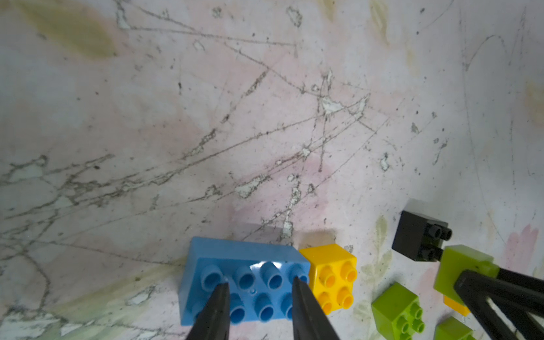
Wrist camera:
3D distance between point [296, 192] and point [266, 338]:
9 cm.
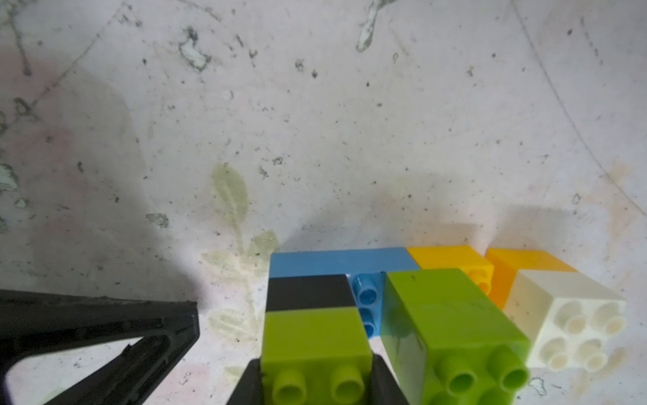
3D distance between point [533, 75] and point [347, 298]:
11 cm.
